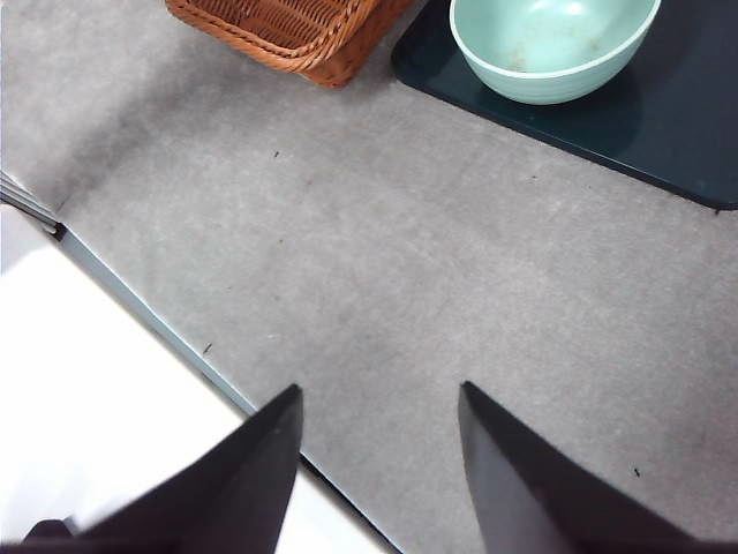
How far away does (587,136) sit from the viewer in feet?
1.076

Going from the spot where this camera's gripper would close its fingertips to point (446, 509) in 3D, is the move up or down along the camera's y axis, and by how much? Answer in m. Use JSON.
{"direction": "down", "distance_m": 0.096}

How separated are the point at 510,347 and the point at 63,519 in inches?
12.35

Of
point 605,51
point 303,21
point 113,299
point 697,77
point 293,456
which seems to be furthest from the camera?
point 303,21

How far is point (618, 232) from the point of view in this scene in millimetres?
305

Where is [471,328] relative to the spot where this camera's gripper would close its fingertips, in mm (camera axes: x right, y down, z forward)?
(55, 2, 189)

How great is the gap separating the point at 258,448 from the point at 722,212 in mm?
300

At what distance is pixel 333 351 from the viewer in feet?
1.096

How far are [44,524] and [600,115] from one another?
17.19 inches

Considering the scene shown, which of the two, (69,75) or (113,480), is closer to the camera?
(113,480)

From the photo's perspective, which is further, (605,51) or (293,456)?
(605,51)

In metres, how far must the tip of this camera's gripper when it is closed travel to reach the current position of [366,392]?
0.199

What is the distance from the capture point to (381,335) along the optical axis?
0.328 metres

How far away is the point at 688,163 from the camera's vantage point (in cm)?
30.2

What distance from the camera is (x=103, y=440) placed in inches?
14.13

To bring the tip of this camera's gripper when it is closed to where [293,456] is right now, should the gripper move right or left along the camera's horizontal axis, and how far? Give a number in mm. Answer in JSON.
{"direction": "left", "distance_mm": 19}

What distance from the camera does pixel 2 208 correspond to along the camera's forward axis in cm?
48.4

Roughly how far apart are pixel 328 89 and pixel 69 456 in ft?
1.081

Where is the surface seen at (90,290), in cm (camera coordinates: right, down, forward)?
(-22.7, 1.2, 41.3)

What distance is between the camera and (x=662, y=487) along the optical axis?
0.255 metres

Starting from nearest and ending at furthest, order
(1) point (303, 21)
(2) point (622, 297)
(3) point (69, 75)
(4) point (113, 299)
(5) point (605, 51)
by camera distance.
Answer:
(2) point (622, 297) → (5) point (605, 51) → (4) point (113, 299) → (1) point (303, 21) → (3) point (69, 75)

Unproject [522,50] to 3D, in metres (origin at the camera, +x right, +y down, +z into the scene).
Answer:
(0.101, -0.157, 0.365)

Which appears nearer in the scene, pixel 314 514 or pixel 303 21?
pixel 314 514

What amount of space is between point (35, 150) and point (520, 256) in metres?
0.471

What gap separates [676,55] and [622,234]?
0.418 feet

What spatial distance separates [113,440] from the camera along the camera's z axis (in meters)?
0.356

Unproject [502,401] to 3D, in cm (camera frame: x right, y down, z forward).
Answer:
(6.9, 7.0, 29.2)
